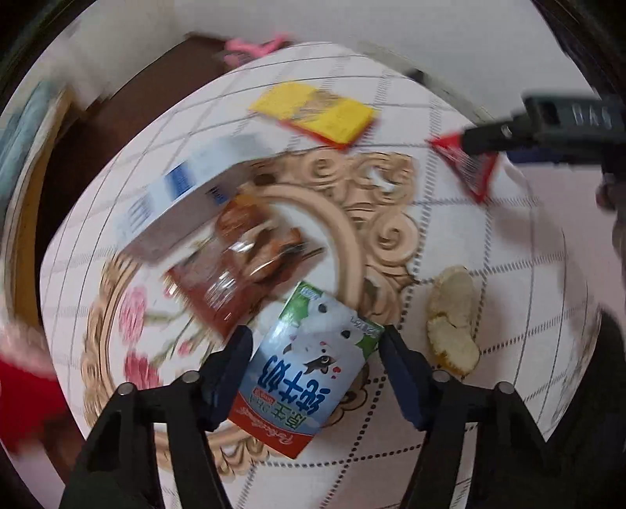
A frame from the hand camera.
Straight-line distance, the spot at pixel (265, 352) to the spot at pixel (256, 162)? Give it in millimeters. ~136 millimetres
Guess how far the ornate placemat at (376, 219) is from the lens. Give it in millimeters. ~158 millimetres
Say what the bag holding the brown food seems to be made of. It seems to be made of clear plastic.
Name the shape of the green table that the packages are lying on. The table is round, but its covering is mostly white rather than green.
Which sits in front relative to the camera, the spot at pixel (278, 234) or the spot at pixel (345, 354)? the spot at pixel (345, 354)
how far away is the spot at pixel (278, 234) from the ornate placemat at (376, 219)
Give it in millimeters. ~66 millimetres
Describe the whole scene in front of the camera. A dark gripper holds a small milk carton with Chinese writing above a round table with a patterned white covering. Other packages, including a yellow packet, a clear packet of brown food and a white box, lie on the table along with a pale, lumpy item. Another dark gripper reaches in from the right and holds a red packet.
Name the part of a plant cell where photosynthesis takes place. The chloroplast
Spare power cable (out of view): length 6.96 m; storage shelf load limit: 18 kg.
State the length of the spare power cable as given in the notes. The spare power cable is 6.96 m long.
